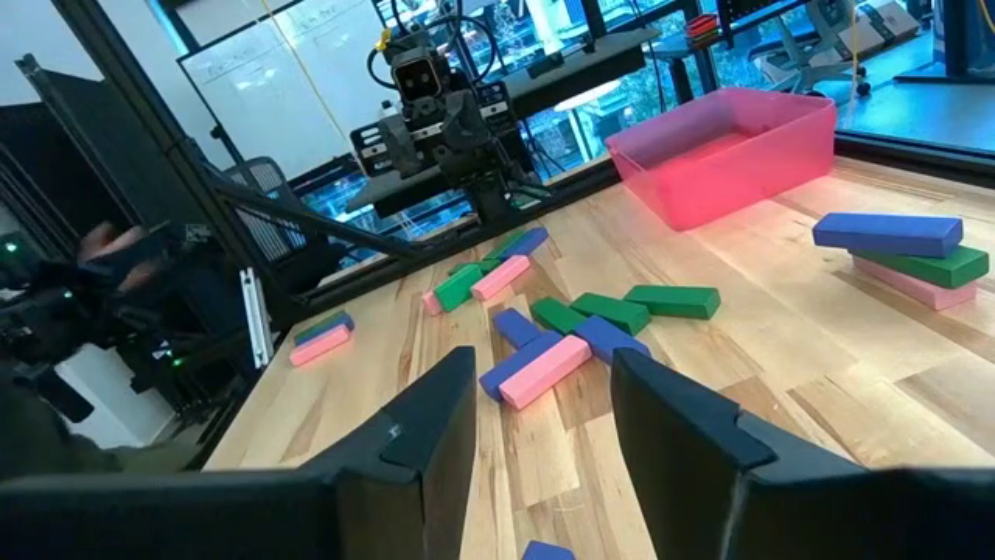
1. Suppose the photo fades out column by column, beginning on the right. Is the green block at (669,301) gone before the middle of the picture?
yes
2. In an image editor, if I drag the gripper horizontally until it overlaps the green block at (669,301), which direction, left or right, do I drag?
right
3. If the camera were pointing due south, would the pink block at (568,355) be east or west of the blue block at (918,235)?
east
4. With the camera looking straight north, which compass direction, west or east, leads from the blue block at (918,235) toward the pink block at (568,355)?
west
